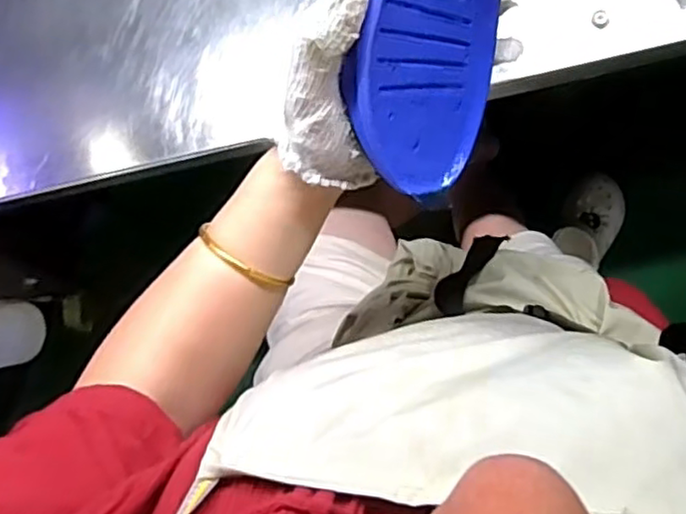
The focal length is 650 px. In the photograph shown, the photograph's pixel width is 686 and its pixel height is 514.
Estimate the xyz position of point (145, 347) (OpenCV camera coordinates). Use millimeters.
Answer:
(-99, 44, 385)

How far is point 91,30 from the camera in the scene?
646 millimetres

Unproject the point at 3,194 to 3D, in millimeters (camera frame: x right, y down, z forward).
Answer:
(-309, -66, 684)

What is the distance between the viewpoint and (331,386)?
0.314 meters

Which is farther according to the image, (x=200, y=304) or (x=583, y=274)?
(x=583, y=274)

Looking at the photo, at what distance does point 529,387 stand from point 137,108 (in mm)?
481

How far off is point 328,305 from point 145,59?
29.2 centimetres

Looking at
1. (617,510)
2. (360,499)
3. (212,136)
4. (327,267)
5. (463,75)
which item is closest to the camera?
(617,510)

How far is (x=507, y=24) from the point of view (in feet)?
1.829

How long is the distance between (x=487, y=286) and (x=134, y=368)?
0.235m

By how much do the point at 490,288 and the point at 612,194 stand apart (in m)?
0.790

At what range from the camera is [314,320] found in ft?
2.267

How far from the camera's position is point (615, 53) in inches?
20.79

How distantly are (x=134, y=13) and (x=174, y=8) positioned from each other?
3.7 cm

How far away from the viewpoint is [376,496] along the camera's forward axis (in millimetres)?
259

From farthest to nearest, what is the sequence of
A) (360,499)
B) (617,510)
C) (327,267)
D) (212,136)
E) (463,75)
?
(327,267) → (212,136) → (463,75) → (360,499) → (617,510)

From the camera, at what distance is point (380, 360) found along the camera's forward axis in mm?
330

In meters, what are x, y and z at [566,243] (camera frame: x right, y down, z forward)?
(0.406, -0.023, 1.136)

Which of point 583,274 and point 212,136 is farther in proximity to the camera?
point 212,136

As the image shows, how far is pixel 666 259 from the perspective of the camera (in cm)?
121.9

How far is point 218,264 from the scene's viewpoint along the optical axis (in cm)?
38.4

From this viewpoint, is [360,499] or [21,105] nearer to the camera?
[360,499]

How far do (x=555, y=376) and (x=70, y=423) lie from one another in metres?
0.224
